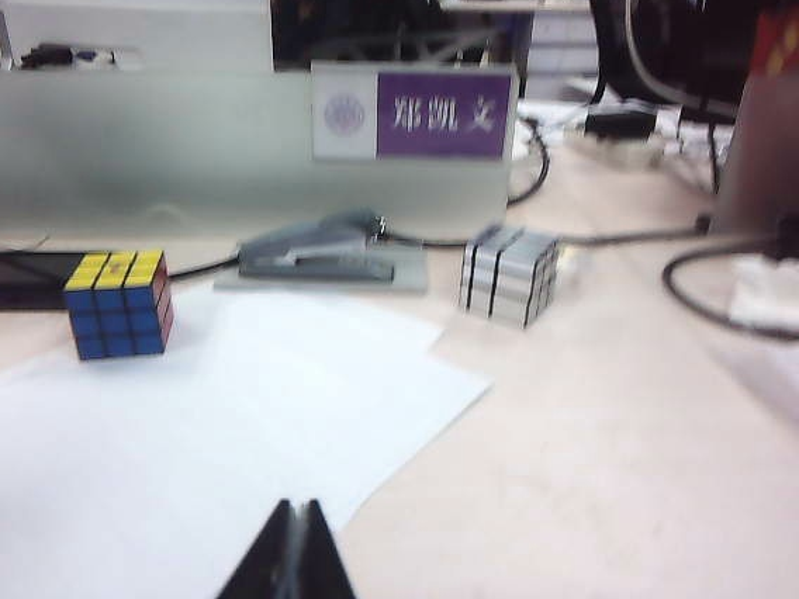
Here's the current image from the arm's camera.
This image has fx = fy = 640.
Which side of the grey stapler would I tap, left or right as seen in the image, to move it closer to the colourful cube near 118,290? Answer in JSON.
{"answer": "right"}
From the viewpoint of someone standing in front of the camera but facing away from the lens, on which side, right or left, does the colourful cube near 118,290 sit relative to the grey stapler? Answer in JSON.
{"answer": "left"}
